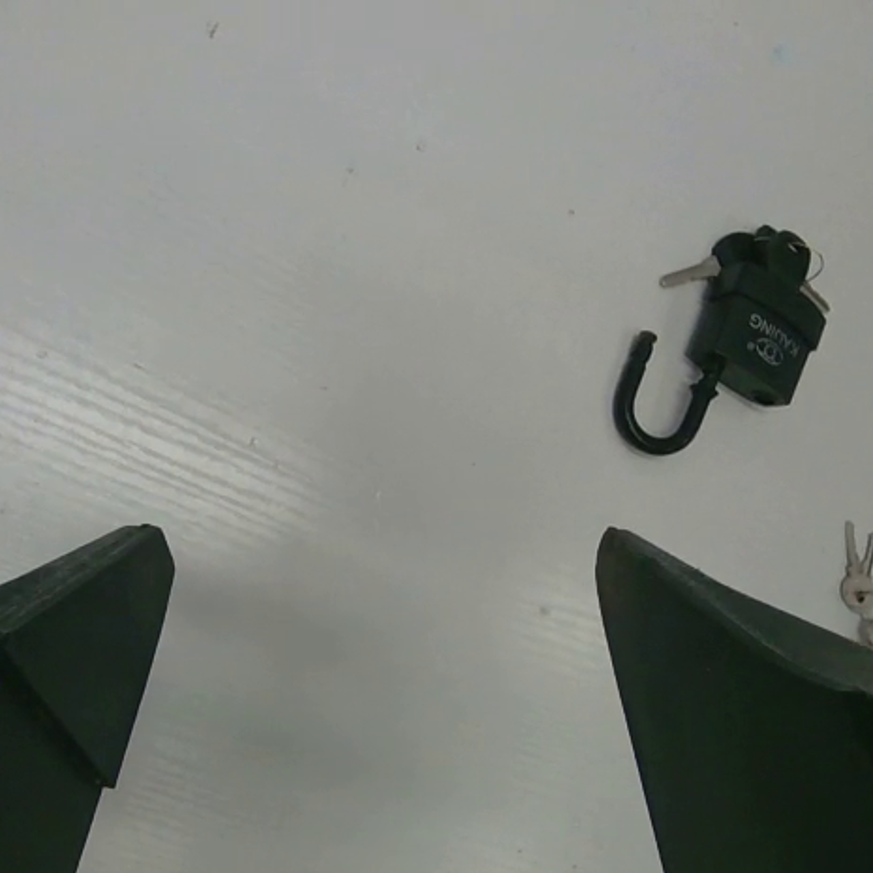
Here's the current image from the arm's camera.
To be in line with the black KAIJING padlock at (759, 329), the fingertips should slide 6.5 in right.
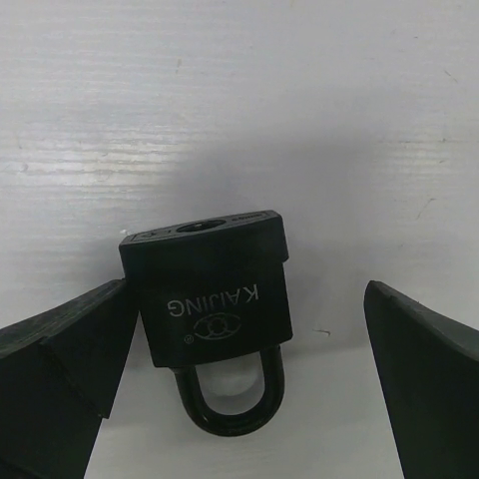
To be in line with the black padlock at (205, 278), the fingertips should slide 0.6 in left.
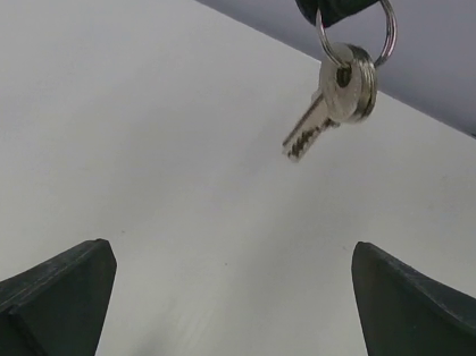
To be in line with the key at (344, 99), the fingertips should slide 1.2 in right.
